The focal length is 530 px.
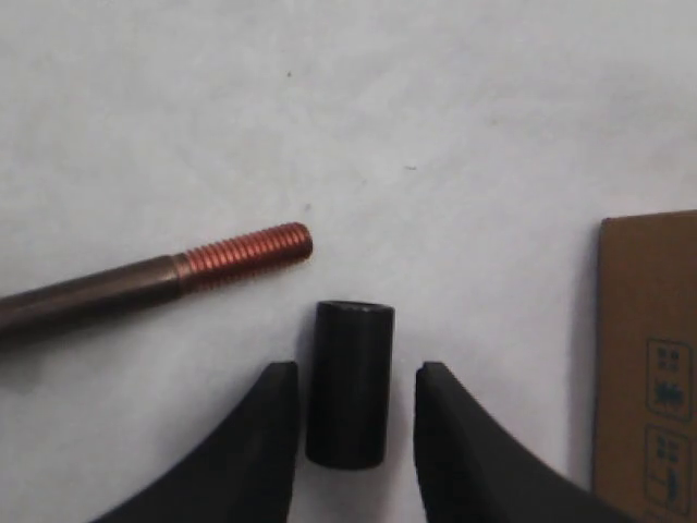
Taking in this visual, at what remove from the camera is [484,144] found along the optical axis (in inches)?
5.74

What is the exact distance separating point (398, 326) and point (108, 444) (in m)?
0.070

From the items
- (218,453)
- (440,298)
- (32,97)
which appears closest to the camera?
(218,453)

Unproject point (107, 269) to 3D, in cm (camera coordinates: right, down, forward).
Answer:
(-5.1, 0.7, 11.1)

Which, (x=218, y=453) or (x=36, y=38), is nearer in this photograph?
(x=218, y=453)

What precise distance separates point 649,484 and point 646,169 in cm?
9.2

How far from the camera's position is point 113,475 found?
0.362 feet

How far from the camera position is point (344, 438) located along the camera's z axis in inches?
4.32

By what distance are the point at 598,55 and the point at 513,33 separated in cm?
3.1

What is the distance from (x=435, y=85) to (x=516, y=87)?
2.6cm

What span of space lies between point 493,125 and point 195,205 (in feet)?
0.272

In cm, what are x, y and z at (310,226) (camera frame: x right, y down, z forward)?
(-1.0, -0.3, 12.7)

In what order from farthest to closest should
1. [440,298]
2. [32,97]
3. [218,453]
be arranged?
1. [440,298]
2. [32,97]
3. [218,453]

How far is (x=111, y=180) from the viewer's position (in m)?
0.112

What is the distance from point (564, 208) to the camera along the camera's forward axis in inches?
6.11

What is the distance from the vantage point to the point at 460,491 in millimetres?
80

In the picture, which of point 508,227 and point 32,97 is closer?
point 32,97

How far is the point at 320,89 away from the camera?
12.9 cm

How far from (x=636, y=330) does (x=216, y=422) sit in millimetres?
106

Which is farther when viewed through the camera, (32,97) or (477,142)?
(477,142)

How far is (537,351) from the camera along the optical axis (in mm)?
151

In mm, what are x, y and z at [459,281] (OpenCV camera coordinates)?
(28, 12, 142)

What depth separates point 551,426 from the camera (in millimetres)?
152
